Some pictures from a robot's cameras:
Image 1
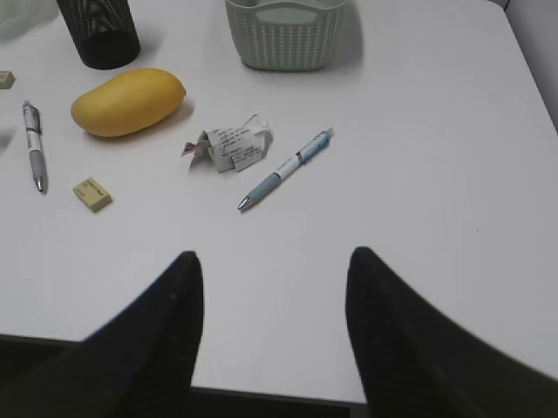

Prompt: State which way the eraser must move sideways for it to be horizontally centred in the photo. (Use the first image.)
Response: Right

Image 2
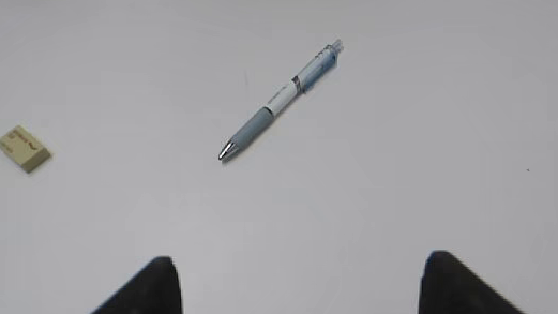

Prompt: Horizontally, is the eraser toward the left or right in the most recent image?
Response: Left

